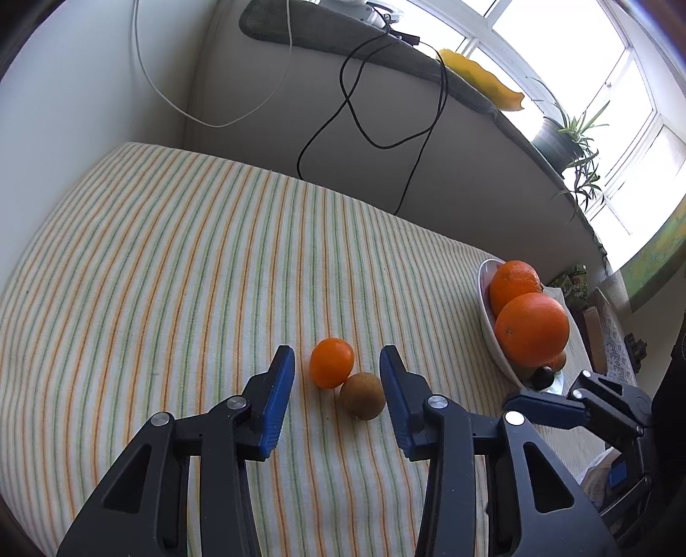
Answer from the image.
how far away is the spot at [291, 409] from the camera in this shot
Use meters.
0.125 m
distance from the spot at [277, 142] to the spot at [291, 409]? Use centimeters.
39.9 cm
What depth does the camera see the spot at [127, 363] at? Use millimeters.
96 mm
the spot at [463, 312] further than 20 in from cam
no
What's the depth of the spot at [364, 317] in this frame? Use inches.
7.1 in
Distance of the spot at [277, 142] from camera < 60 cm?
yes
